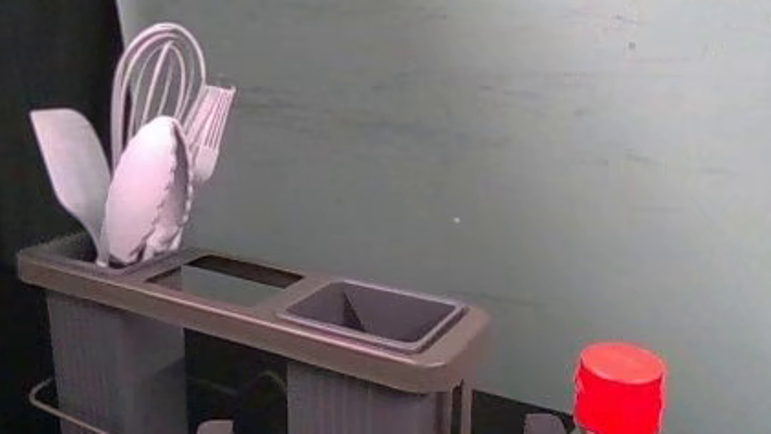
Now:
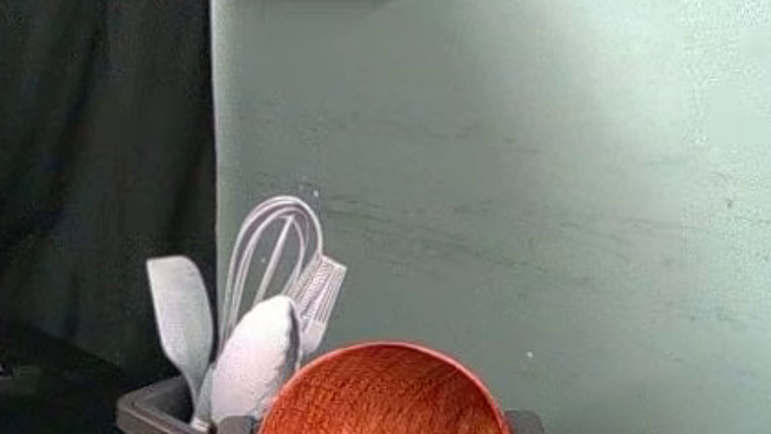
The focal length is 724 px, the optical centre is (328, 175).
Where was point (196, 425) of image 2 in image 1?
[99, 263]
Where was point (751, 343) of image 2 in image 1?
[661, 179]
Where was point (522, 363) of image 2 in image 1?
[450, 230]
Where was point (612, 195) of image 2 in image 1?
[522, 51]
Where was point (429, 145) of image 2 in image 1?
[340, 24]
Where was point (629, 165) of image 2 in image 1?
[536, 20]
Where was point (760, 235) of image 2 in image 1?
[664, 73]
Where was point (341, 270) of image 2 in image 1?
[228, 97]
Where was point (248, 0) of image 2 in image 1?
out of view
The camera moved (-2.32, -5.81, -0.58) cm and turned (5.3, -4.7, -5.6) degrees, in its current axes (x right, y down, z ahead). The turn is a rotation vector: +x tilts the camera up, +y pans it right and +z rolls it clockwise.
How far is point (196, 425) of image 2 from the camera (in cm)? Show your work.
Match in image 1: (99, 263)
Lens distortion: small
Without the rotation = (99, 263) rotated by (-5.3, 4.7, 5.6) degrees = (149, 309)
Disparity in y = 309 - 425 = -116 px
Pixels from centre = 309 - 175 = 134 px
Depth = (focal length × move down - pixels from centre × move ahead) / disparity = (724 × (-5.81) - 134 × (-0.58)) / (-116) = (-4206.44 - (-77.72)) / (-116) = -4128.72 / (-116) = 35.6 cm
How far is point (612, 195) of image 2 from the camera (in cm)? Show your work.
Match in image 1: (522, 51)
Lens distortion: small
Without the rotation = (522, 51) rotated by (-5.3, 4.7, 5.6) degrees = (593, 139)
Disparity in y = 139 - 195 = -56 px
Pixels from centre = 139 - 175 = -36 px
Depth = (focal length × move down - pixels from centre × move ahead) / disparity = (724 × (-5.81) - (-36) × (-0.58)) / (-56) = (-4206.44 - 20.88) / (-56) = -4227.32 / (-56) = 75.5 cm
